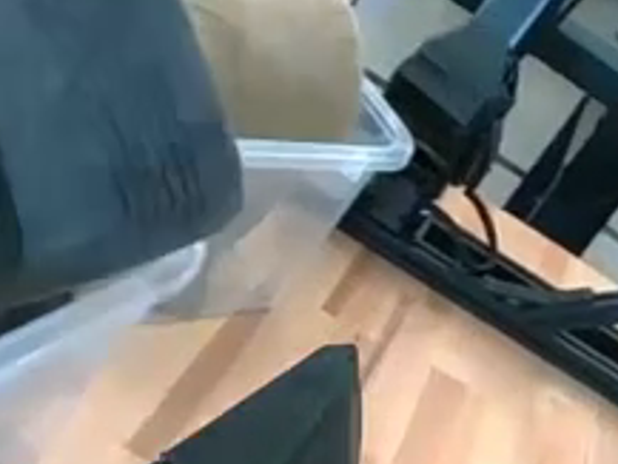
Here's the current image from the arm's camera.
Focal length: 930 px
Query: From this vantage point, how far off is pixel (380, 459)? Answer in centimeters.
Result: approximately 57.2 cm
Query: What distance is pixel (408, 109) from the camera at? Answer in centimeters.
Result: approximately 66.6 cm
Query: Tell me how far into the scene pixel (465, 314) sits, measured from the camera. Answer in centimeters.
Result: approximately 72.6 cm
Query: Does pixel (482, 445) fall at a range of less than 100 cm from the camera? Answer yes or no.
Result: yes
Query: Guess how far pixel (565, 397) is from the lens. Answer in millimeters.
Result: approximately 701 mm
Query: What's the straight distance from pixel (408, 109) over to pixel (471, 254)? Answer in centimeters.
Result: approximately 15.3 cm
